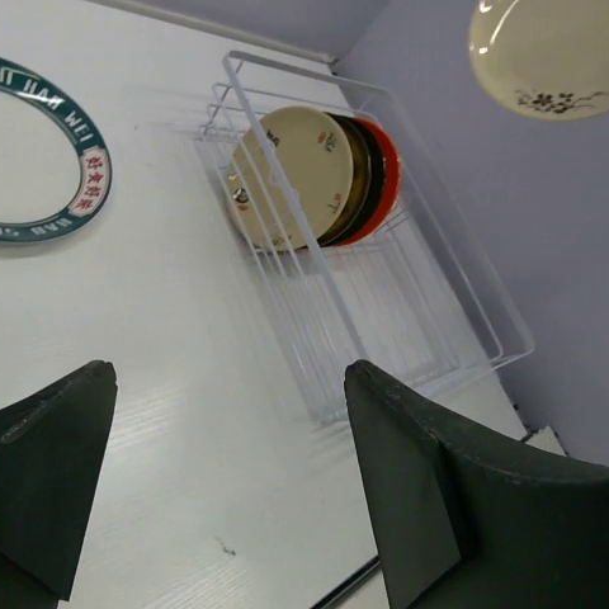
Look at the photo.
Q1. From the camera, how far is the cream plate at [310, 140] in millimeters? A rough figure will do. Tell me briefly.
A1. 515 millimeters from the camera.

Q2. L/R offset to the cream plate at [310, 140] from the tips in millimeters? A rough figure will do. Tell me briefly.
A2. 70 millimeters to the right, approximately.

